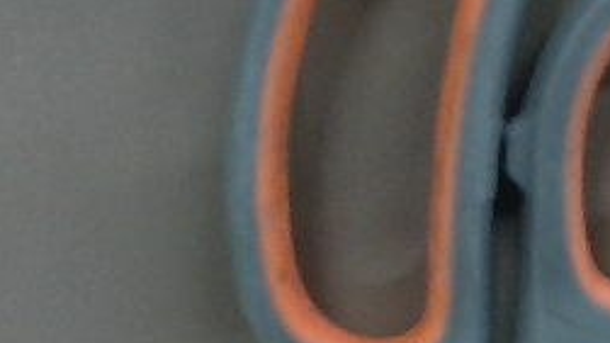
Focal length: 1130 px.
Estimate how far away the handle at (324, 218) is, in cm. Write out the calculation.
Actual size ≈ 3.3 cm
Opposite edges: (232, 211), (486, 231)
Apparent size = √((486 − 232)² + (231 − 211)²) = 255 px
Depth = focal length × actual size ÷ apparent size = 1130 × 3.3 ÷ 255 = 14.6 cm
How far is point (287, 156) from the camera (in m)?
0.148
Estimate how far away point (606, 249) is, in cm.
15.2
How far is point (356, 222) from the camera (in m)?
0.151
